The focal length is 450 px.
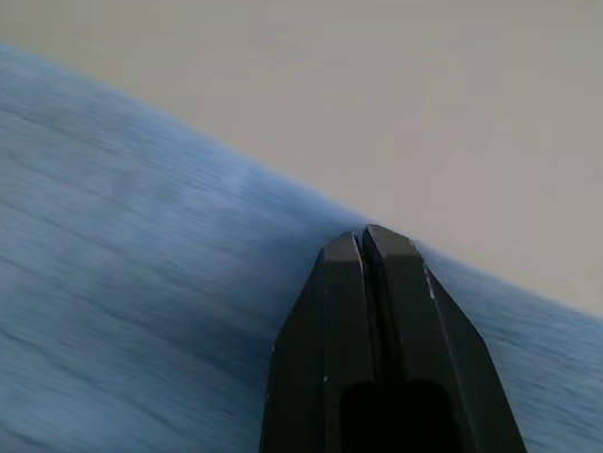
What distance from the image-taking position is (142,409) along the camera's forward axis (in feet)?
0.26

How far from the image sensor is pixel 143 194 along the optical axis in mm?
105

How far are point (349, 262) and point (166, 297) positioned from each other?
39 mm

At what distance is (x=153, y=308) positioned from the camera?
8.9 centimetres

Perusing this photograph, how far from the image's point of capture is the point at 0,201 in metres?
0.10

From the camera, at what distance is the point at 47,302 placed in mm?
90

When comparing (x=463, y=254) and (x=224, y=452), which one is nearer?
(x=224, y=452)

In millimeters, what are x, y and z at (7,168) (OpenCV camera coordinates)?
(-70, -14, 108)

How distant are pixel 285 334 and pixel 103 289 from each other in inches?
1.78

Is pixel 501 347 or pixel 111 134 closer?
pixel 501 347

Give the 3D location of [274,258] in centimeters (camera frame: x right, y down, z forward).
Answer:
(-0.6, 0.7, 9.6)

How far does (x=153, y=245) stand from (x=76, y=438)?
0.127 ft

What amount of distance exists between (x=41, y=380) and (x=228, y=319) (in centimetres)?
3.4

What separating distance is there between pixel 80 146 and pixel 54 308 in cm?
4.3

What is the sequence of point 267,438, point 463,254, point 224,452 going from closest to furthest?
point 267,438 → point 224,452 → point 463,254

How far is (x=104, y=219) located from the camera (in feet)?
0.33

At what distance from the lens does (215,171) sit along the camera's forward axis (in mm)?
109

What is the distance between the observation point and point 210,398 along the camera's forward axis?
0.08 metres

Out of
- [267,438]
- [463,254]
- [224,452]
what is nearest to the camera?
[267,438]

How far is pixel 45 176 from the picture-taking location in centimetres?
10.7

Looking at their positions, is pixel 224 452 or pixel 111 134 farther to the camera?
pixel 111 134

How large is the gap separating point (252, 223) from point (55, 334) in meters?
0.04

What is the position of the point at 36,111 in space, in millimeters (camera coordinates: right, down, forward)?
(-69, -30, 117)
